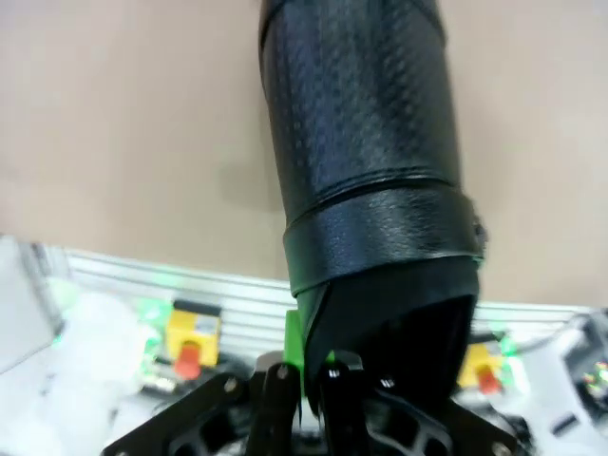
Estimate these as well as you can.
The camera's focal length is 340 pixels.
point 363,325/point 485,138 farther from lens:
point 485,138
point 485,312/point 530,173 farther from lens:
point 485,312
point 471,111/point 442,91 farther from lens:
point 471,111
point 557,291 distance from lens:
0.308 meters
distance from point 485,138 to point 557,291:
0.222 meters
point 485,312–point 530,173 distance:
0.368 meters
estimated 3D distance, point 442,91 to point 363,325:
0.078 meters
